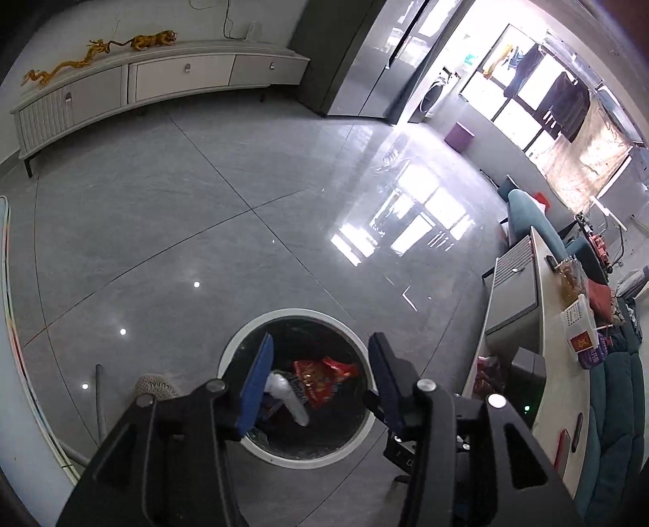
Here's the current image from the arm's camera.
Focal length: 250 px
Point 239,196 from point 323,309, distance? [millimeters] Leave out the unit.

511

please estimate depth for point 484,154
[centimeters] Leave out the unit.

268.0

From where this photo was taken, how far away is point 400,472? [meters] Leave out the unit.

0.527

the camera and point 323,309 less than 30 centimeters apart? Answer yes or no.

No

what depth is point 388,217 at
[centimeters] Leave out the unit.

112.8

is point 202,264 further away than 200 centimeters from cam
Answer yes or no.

No

